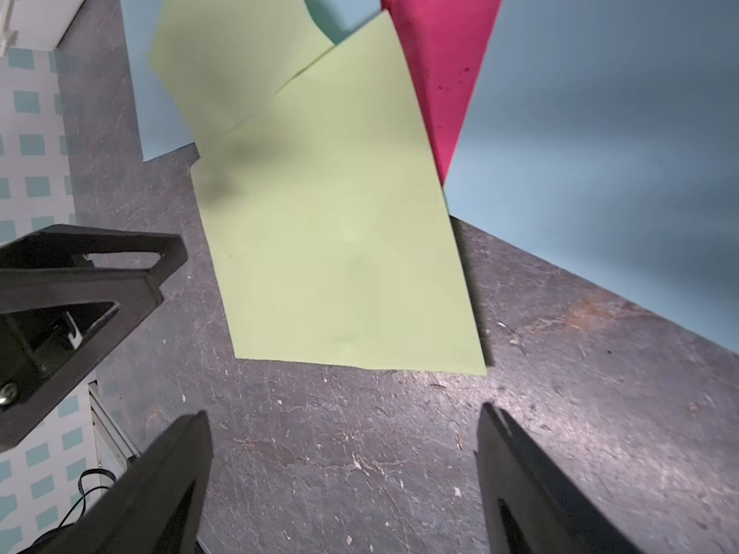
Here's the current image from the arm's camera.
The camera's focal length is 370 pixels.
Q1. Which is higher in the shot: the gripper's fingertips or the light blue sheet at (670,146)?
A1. the light blue sheet at (670,146)

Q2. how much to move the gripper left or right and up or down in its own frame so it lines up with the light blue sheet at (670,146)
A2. right: 9.8 cm; up: 6.0 cm

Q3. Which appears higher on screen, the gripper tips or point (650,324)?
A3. point (650,324)

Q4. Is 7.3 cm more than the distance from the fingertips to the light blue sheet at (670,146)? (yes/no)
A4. no

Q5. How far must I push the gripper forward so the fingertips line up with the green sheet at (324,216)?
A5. 13.1 cm

